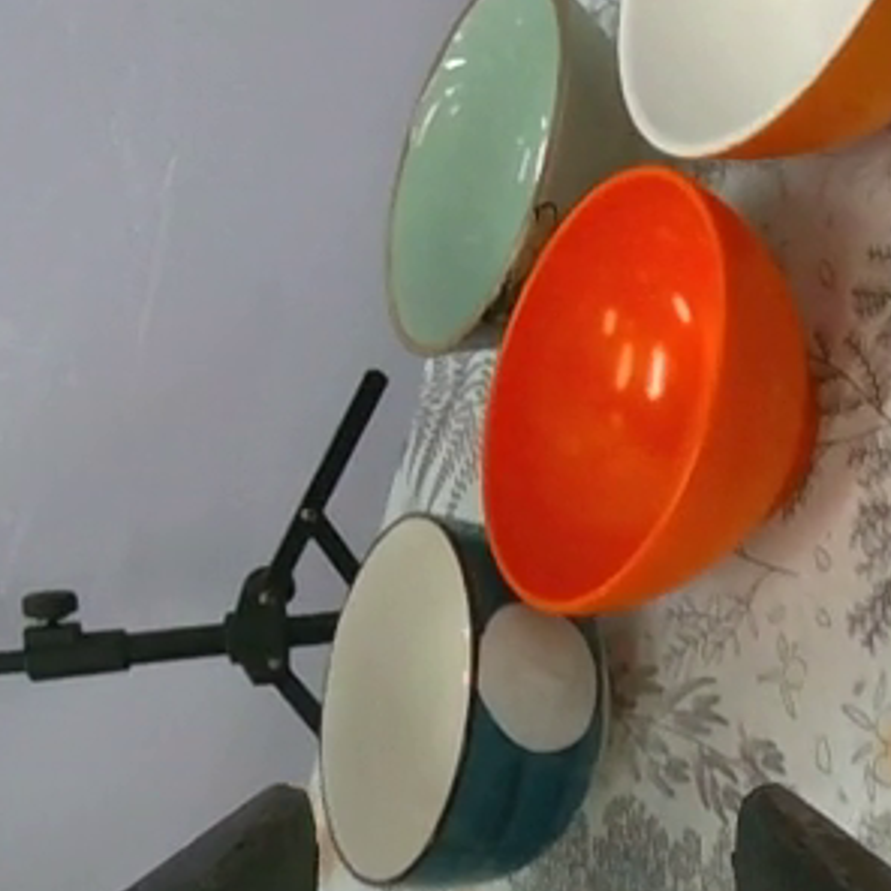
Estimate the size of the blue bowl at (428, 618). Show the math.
Real size: about 10.0 cm
Edge pixels: (447, 884), (482, 534)
Apparent size = sqrt((482 - 447)^2 + (884 - 534)^2) = 352 px
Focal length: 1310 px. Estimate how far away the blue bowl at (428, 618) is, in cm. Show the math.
Depth = focal length * real size / apparent size = 1310 * 10.0 / 352 = 37.2 cm
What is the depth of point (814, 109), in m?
0.278
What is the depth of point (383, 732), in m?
0.421
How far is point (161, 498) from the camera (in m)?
0.600
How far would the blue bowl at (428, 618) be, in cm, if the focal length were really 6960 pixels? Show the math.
Depth = focal length * real size / apparent size = 6960 * 10.0 / 352 = 197.7 cm
